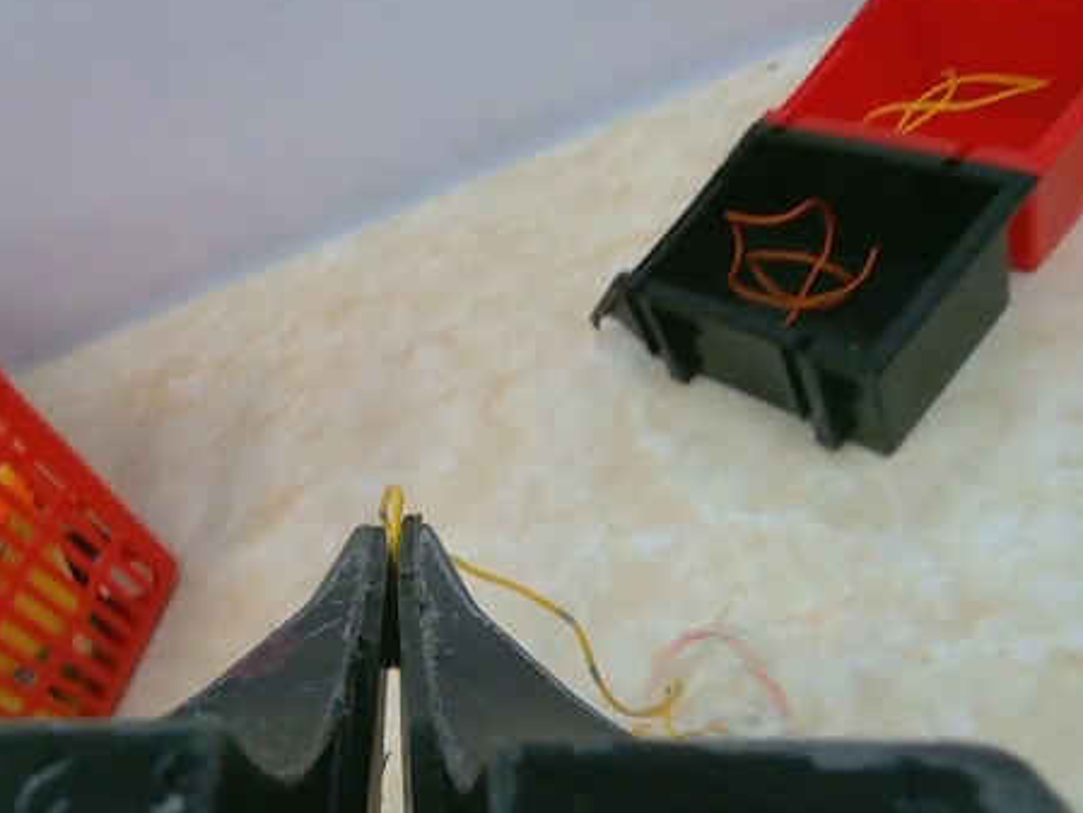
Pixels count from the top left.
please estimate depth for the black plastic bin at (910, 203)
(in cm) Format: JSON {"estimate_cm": 44.2}
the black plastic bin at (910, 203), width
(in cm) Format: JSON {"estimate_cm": 16.3}
